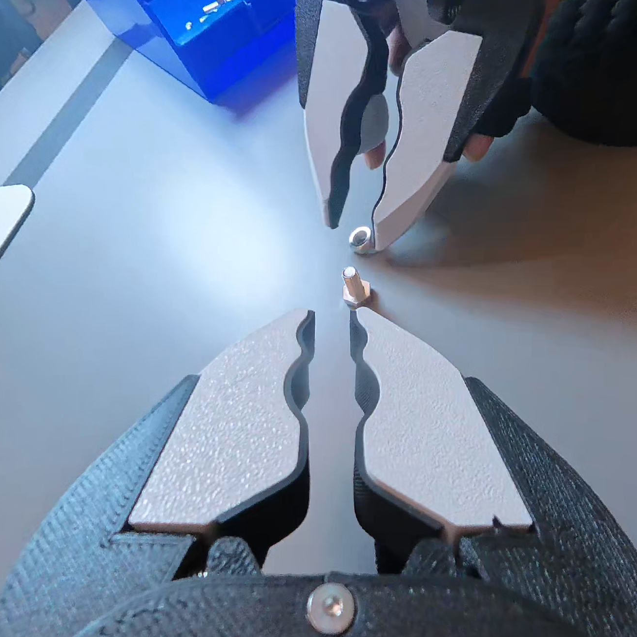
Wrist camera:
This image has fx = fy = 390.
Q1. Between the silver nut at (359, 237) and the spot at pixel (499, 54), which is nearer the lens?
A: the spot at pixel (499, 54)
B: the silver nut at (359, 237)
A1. A: the spot at pixel (499, 54)

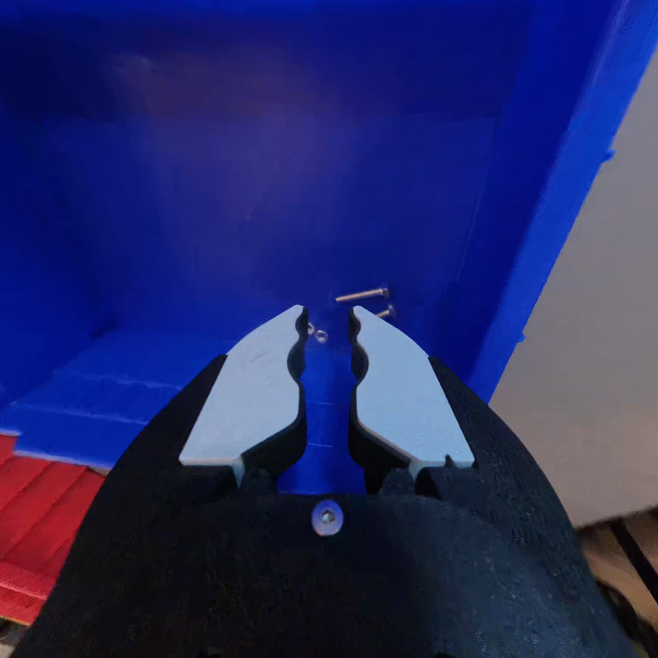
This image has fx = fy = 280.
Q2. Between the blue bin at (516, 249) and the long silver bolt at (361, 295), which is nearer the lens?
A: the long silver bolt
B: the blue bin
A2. B: the blue bin

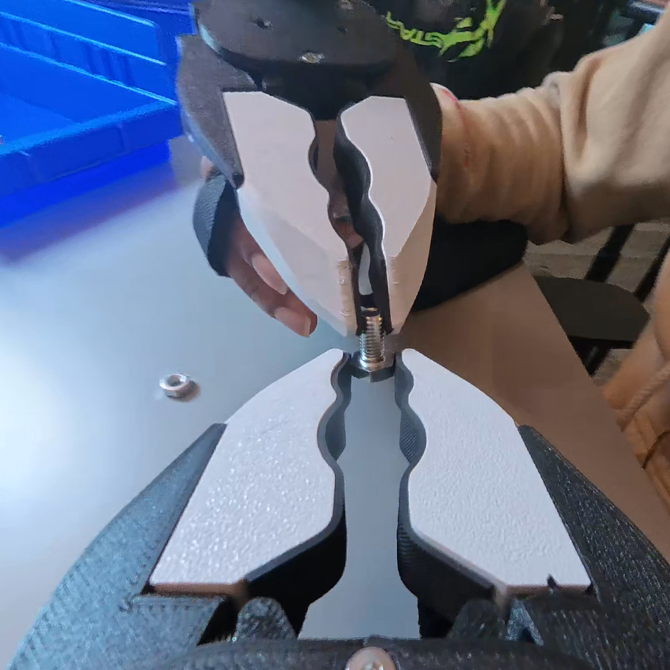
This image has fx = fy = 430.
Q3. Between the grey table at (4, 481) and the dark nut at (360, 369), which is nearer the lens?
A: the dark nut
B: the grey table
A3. A: the dark nut

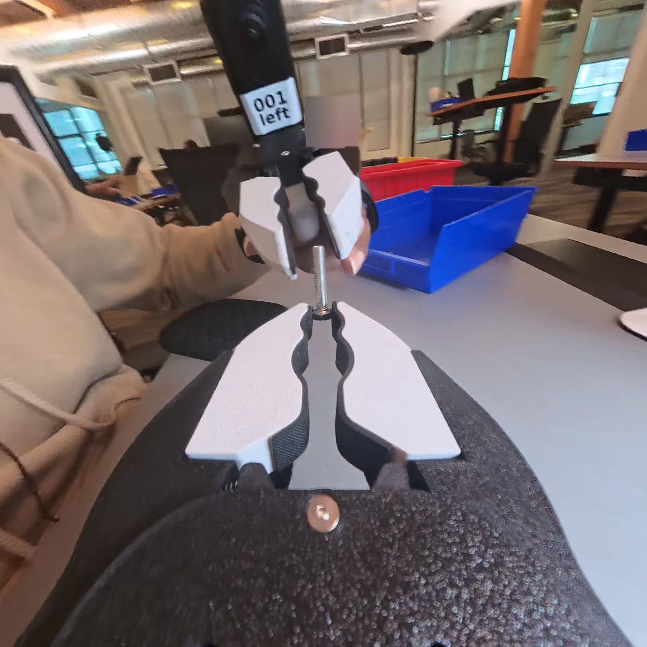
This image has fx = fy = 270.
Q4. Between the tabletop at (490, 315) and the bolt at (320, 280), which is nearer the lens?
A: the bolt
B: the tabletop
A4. A: the bolt

